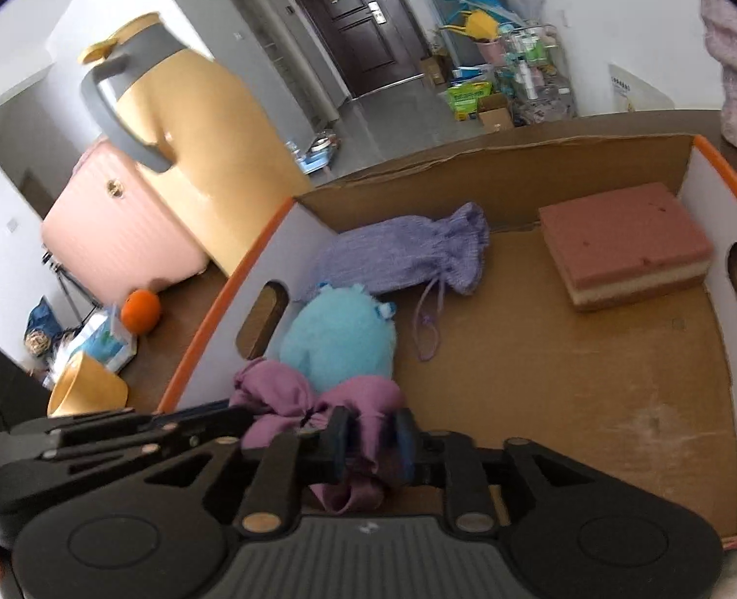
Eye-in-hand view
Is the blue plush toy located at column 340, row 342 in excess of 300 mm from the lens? no
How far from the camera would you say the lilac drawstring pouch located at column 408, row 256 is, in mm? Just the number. 234
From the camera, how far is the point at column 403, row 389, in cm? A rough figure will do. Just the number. 21
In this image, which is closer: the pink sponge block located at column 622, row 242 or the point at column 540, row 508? point at column 540, row 508
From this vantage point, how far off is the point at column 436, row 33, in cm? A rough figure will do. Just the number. 305
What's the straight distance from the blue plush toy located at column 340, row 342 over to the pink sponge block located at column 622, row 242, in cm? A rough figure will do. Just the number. 18
